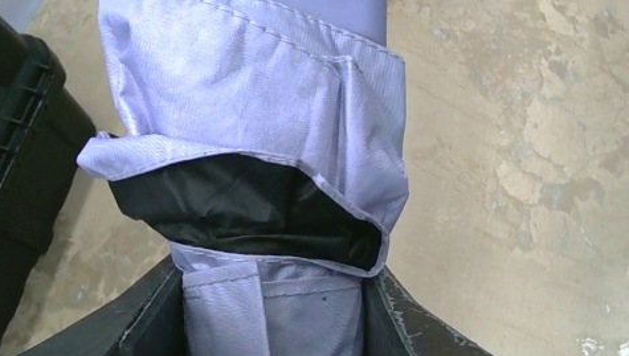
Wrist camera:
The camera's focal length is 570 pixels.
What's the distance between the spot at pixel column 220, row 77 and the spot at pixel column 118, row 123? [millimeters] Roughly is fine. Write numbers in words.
five hundred nine millimetres
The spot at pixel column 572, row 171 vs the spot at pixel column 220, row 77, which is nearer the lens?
the spot at pixel column 220, row 77
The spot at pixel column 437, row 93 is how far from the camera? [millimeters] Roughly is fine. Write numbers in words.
five hundred twenty-three millimetres
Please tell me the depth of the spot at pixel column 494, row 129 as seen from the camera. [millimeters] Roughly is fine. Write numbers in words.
four hundred ninety-three millimetres
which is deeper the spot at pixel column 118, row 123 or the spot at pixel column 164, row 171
the spot at pixel column 118, row 123
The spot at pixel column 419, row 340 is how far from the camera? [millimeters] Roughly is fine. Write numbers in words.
eighty-nine millimetres
